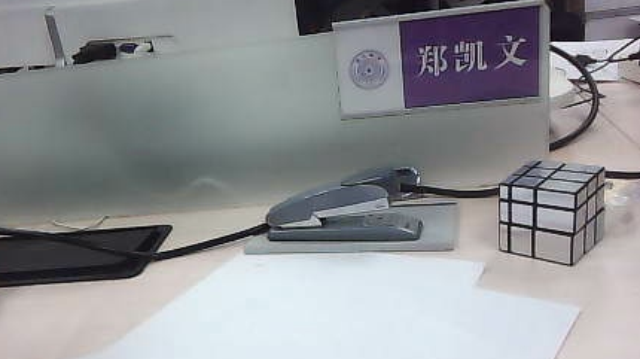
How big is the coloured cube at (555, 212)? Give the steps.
True span ≈ 7.6 cm
Endpoints: (500, 211), (602, 214)
Span in pixels = √((602 - 500)² + (214 - 211)²) = 102 px
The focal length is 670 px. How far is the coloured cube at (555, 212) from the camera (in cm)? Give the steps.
Depth = focal length · true span / span in pixels = 670 · 7.6 / 102 = 49.9 cm
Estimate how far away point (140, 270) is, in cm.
60.2
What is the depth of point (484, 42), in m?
0.604
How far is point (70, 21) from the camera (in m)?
0.838
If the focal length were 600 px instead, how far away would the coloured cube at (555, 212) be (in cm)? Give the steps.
Depth = focal length · true span / span in pixels = 600 · 7.6 / 102 = 44.7 cm
